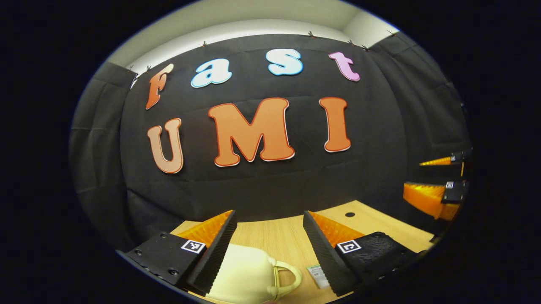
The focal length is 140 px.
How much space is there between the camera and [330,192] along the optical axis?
0.680 metres

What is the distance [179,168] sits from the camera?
61.4 centimetres

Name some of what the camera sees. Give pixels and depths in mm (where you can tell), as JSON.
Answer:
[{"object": "small flat sachet", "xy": [318, 274]}, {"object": "table", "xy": [274, 236], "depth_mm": 544}, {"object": "suitcase", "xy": [245, 274]}]

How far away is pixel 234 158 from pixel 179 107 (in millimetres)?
460

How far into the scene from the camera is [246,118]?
61.4 centimetres

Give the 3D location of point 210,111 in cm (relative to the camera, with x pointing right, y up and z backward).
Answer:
(-30.0, 24.4, -60.0)

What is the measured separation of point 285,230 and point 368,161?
2.171ft

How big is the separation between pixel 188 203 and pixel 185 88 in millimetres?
763

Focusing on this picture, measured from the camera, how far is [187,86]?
1.906 feet

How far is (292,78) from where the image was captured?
620mm

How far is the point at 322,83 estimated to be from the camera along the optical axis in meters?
0.630

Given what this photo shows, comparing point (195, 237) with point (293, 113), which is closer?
point (195, 237)

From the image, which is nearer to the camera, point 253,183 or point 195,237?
point 195,237

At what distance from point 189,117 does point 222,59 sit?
1.470ft

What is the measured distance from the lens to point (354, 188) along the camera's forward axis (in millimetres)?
681

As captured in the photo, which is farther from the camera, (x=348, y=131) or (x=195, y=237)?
(x=348, y=131)

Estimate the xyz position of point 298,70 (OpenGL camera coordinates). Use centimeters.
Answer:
(15.8, 53.5, -61.6)

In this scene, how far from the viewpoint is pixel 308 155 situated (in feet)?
2.167
